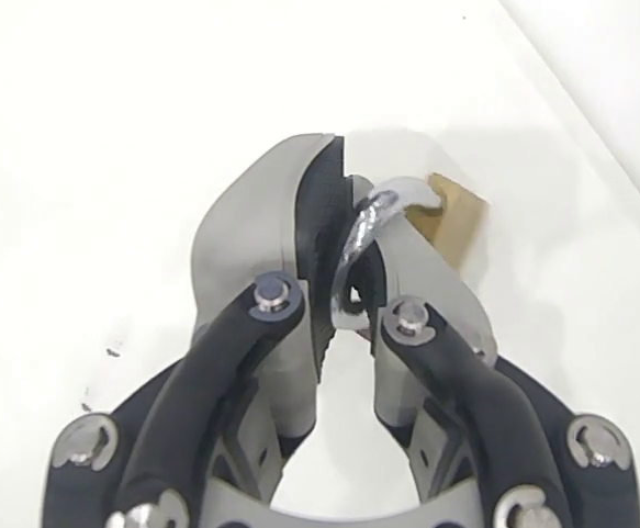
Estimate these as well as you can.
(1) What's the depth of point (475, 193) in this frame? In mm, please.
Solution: 159 millimetres
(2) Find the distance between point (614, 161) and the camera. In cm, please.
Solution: 14.9 centimetres
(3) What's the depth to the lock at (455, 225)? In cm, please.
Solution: 15.3 centimetres
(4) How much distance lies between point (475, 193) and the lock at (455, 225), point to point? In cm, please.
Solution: 1.5 centimetres
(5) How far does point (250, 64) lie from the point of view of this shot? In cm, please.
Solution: 16.5 centimetres
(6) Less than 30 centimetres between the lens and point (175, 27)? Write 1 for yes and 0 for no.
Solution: 1
